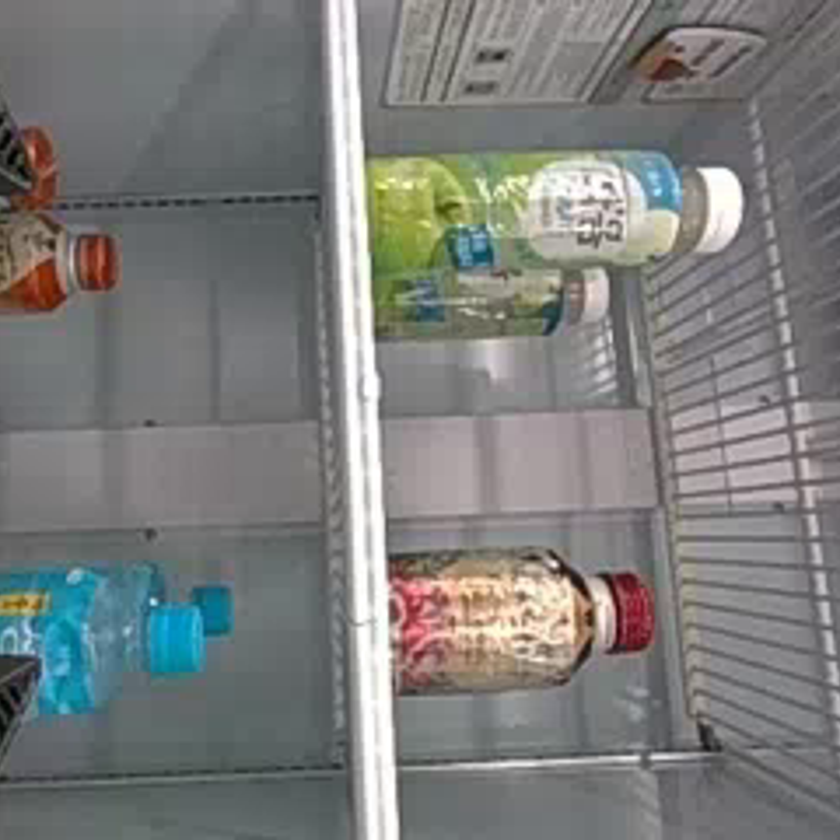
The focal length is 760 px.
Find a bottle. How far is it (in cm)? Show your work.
Location: (502, 621)
Edge pixels: (519, 551), (525, 688)
Size in the image = sqrt((525 - 519)^2 + (688 - 551)^2) = 137 px
True size: about 6.1 cm
Depth = focal length * true size / size in the image = 760 * 6.1 / 137 = 33.8 cm
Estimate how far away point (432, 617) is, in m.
0.33
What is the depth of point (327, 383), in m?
0.62
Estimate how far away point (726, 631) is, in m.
0.56
